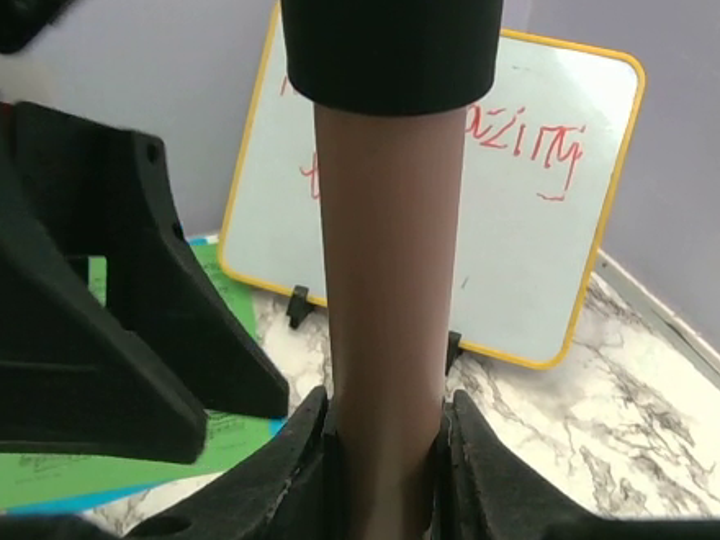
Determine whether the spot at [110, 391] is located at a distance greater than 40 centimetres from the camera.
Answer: No
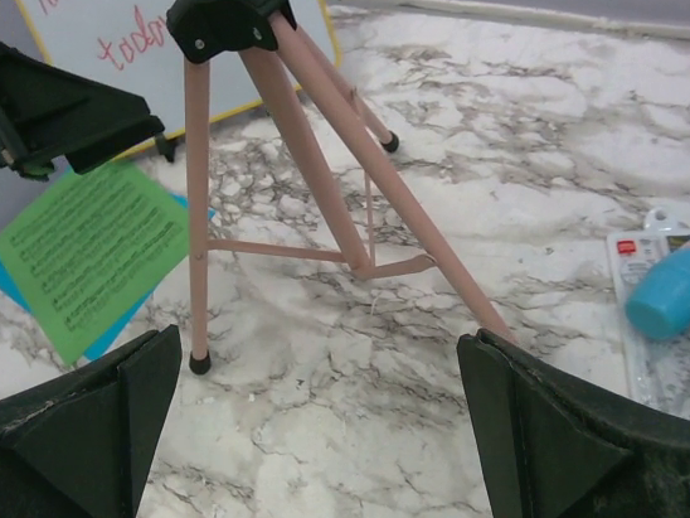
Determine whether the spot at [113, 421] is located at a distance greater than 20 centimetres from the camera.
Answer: No
